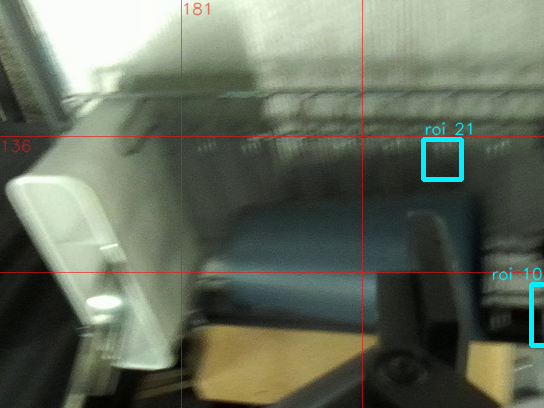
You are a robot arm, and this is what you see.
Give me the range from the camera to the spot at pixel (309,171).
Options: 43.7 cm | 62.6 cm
43.7 cm

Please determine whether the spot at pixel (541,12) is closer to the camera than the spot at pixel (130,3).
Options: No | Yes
Yes

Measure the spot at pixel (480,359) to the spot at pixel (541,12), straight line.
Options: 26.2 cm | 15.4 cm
26.2 cm

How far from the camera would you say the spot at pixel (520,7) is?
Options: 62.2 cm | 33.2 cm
33.2 cm

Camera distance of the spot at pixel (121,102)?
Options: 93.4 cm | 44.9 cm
44.9 cm

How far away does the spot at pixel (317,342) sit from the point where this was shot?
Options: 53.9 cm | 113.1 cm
53.9 cm

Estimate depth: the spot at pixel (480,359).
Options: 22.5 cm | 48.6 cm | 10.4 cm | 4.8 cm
48.6 cm

